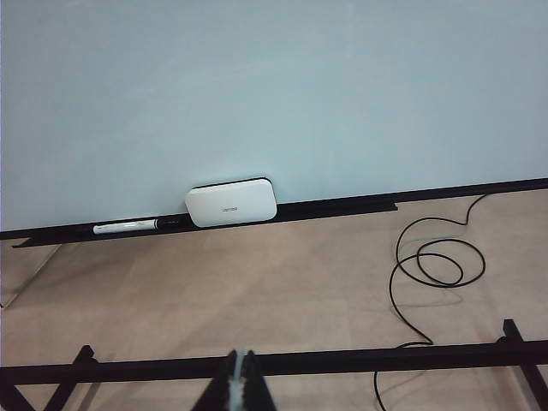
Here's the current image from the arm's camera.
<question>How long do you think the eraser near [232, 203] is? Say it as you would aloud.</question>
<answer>five inches</answer>
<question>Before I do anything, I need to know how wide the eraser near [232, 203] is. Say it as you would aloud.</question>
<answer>two inches</answer>
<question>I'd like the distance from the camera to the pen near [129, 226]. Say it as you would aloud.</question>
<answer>twenty-four inches</answer>
